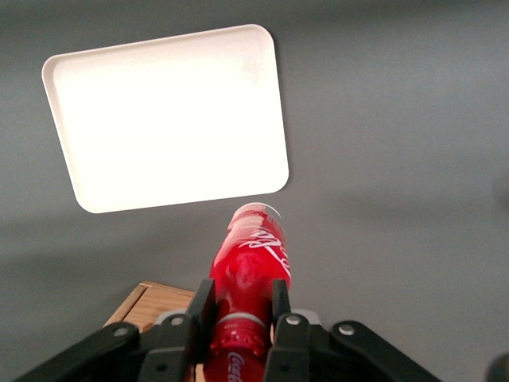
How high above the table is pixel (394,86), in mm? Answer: Its height is 0mm.
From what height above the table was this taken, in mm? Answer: The camera is at 517mm.
